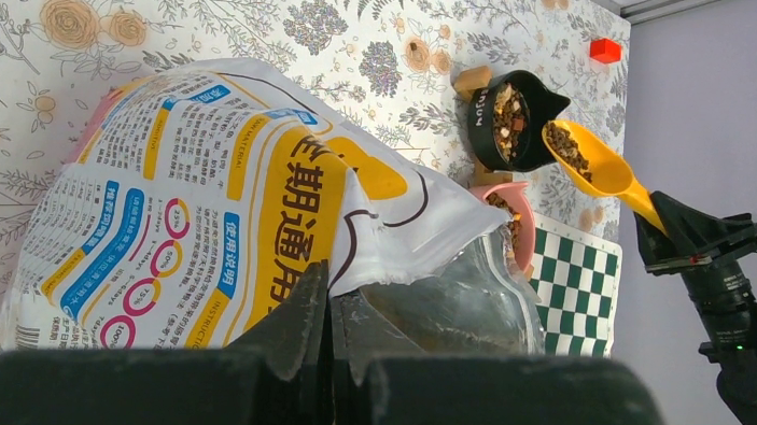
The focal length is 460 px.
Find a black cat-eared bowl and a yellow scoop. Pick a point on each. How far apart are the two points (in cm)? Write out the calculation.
Black cat-eared bowl: at (546, 103), depth ≈ 59.6 cm
Yellow scoop: at (616, 182), depth ≈ 54.7 cm
Difference in the image plane ≈ 12.2 cm
Depth difference = 59.6 - 54.7 = 4.9 cm
Straight-line distance = sqrt(difference in the image plane^2 + depth difference^2) = sqrt(12.2^2 + 4.9^2) = 13.1 cm
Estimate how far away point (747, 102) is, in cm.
70.5
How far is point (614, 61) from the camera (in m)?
0.763
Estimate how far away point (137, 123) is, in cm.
24.4
